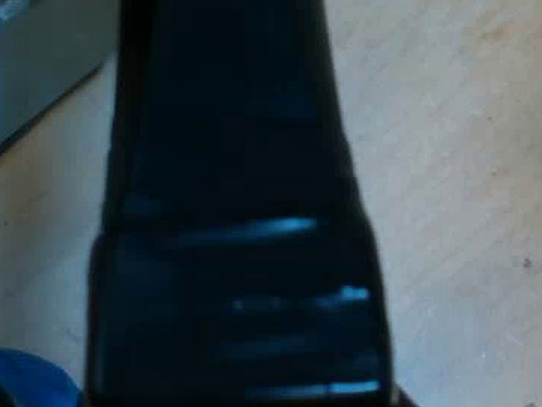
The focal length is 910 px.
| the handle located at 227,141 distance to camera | 3.2in. |
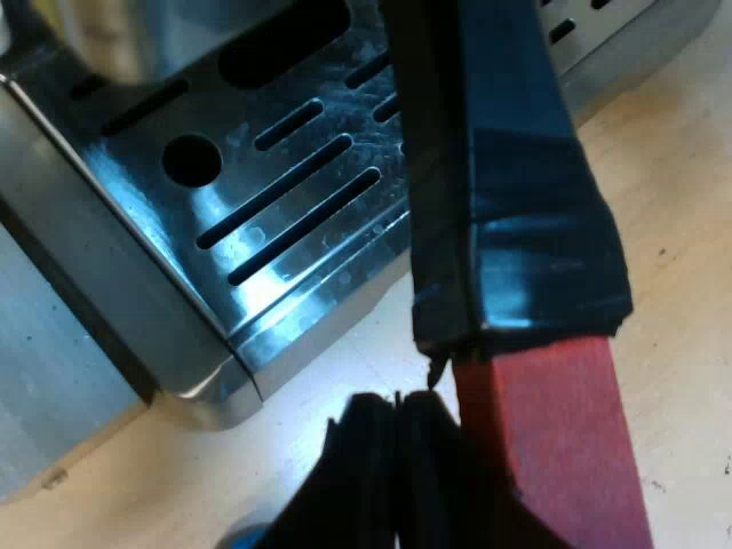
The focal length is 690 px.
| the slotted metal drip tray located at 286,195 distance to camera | 9.4in. |
